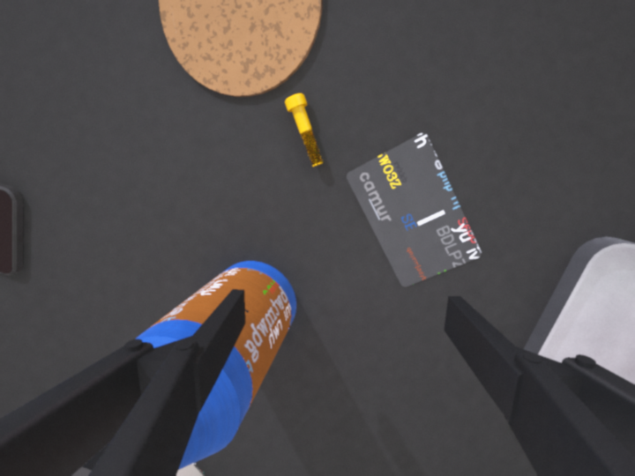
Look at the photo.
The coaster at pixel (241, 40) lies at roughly 0.191 m from the camera.
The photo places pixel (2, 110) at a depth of 0.237 m.
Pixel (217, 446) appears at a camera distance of 0.135 m.
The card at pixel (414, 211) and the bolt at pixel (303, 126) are 0.087 m apart.
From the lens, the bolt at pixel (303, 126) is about 0.191 m away.
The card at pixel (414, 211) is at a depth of 0.201 m.
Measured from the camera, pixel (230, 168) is 0.216 m away.
